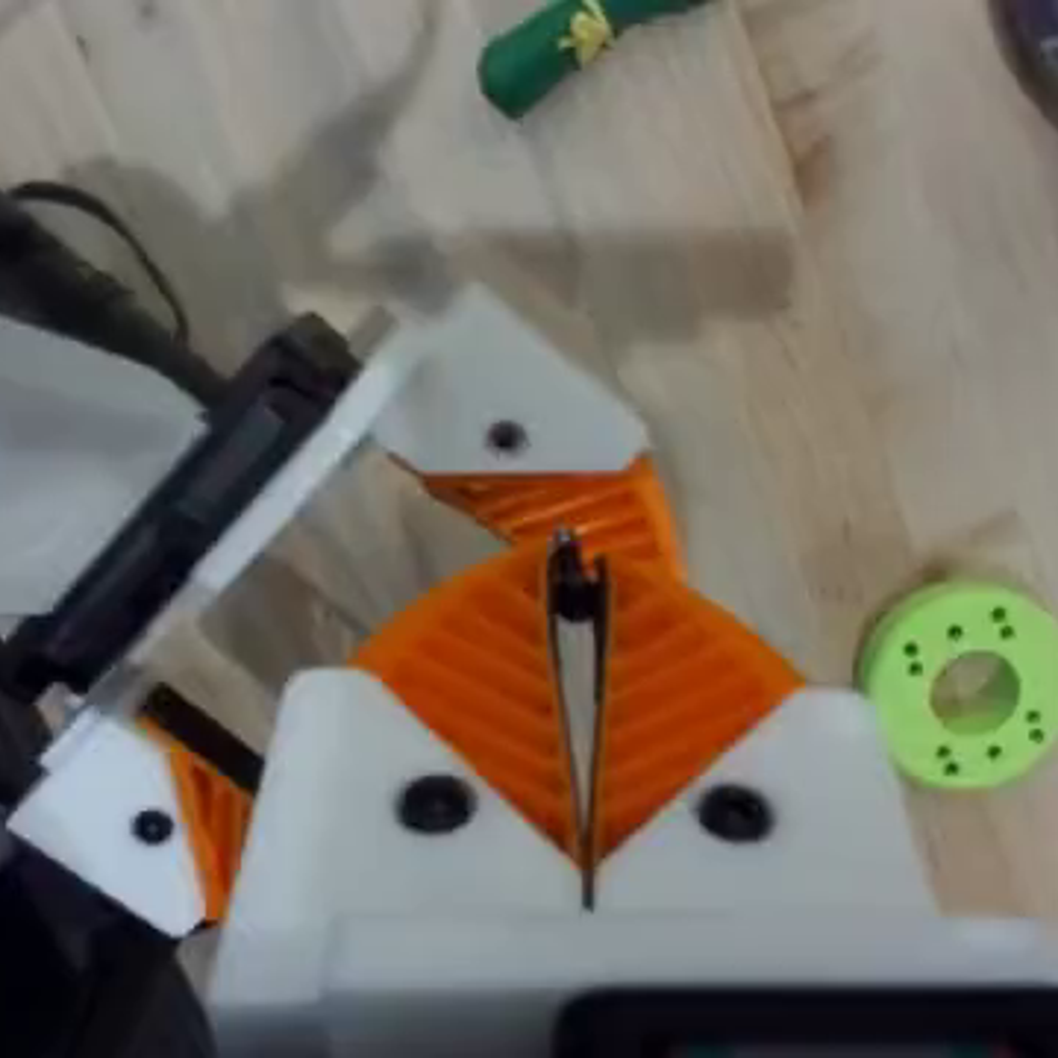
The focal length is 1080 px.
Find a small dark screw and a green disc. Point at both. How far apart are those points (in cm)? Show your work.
Small dark screw: at (439, 797), depth ~ 14.0 cm
Green disc: at (968, 659), depth ~ 45.5 cm
Difference across the image ~ 19.0 cm
Depth difference = 45.5 - 14.0 = 31.5 cm
Distance = sqrt(difference across the image**2 + depth difference**2) = sqrt(19.0**2 + 31.5**2) = 36.8 cm
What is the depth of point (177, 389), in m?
0.229
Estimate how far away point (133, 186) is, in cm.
39.2
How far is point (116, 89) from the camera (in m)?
0.384
